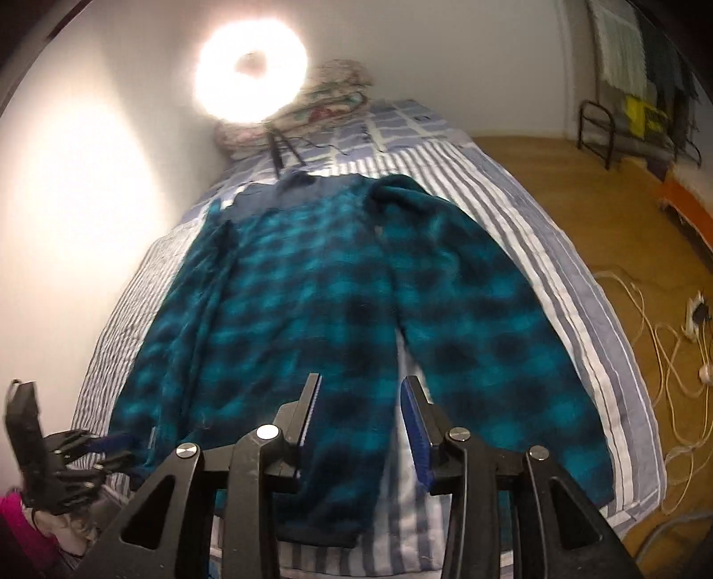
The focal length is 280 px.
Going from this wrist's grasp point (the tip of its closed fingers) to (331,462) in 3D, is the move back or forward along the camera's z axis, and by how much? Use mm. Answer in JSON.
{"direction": "forward", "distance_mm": 82}

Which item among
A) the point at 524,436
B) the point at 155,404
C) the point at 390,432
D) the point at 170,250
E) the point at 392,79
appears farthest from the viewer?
the point at 392,79

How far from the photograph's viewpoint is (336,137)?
87.8 centimetres

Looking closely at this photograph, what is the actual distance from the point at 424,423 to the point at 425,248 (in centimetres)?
27.6

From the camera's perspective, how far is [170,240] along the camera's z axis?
654mm

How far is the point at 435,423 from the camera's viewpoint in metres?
0.09

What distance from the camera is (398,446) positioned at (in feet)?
0.70

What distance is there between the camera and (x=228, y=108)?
0.55 m

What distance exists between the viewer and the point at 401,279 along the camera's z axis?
0.994ft

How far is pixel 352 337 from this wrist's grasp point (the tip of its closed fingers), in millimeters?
147

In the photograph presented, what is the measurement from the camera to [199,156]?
37.07 inches

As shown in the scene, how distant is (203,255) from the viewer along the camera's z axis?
432 millimetres

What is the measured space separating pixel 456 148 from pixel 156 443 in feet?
2.57

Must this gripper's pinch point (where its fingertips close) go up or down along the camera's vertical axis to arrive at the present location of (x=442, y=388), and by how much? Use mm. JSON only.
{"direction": "down", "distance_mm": 29}

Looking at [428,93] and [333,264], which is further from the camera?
[428,93]

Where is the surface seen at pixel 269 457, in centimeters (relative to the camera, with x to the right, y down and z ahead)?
(-2.7, 4.4, 7.0)

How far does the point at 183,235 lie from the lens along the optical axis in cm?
63.6

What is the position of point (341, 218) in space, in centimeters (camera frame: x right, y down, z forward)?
(-2.7, -14.1, 41.0)

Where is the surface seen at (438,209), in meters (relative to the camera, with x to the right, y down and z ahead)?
(0.111, -0.140, 0.353)

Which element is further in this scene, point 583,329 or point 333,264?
point 333,264

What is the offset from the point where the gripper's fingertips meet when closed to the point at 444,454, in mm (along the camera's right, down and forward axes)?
(25, 8, -56)

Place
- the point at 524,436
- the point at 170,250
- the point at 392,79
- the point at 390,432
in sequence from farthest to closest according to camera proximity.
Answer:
the point at 392,79 > the point at 170,250 > the point at 390,432 > the point at 524,436

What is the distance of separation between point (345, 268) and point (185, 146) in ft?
3.57

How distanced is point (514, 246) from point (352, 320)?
235mm

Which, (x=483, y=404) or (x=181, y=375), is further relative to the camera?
(x=181, y=375)

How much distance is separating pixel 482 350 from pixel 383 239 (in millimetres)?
192

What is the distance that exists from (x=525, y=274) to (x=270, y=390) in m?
0.32
